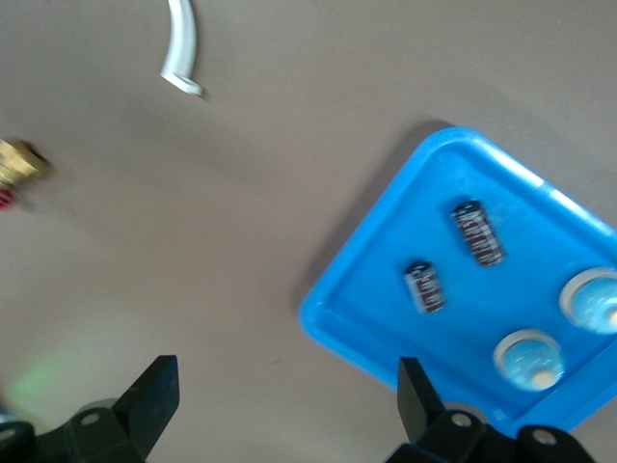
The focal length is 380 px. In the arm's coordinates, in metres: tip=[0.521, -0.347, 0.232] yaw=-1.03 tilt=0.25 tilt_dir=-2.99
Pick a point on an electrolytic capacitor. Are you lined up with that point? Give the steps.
Electrolytic capacitor: pixel (469, 216)
Spot straight below the gripper: (323, 222)
Error right in the picture ≈ 0.138 m
Error up in the picture ≈ 0.015 m
Picture right, in the arm's axes = (cos(yaw), sin(yaw)) = (cos(-1.03), sin(-1.03)) = (0.515, -0.857)
Picture up, in the arm's axes = (-sin(yaw), cos(yaw)) = (0.857, 0.515)
Move = error right × picture right + error up × picture up = 0.138 × (0.515, -0.857) + 0.015 × (0.857, 0.515) = (0.084, -0.111) m
New position = tip + move = (0.521, -0.347) + (0.084, -0.111) = (0.605, -0.458) m
Length of the move = √(0.084² + (-0.111)²) = 0.139 m
Lined up (within 0.02 m)? 0.139 ≥ 0.02, so no
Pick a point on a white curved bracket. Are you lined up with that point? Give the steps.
White curved bracket: pixel (176, 71)
Spot straight below the gripper: (323, 222)
Error right in the picture ≈ -0.130 m
Error up in the picture ≈ 0.148 m
Picture right, in the arm's axes = (cos(yaw), sin(yaw)) = (cos(-1.03), sin(-1.03)) = (0.515, -0.857)
Picture up, in the arm's axes = (-sin(yaw), cos(yaw)) = (0.857, 0.515)
Move = error right × picture right + error up × picture up = -0.130 × (0.515, -0.857) + 0.148 × (0.857, 0.515) = (0.060, 0.188) m
New position = tip + move = (0.521, -0.347) + (0.060, 0.188) = (0.581, -0.159) m
Length of the move = √(0.060² + 0.188²) = 0.197 m
Lined up (within 0.02 m)? 0.197 ≥ 0.02, so no
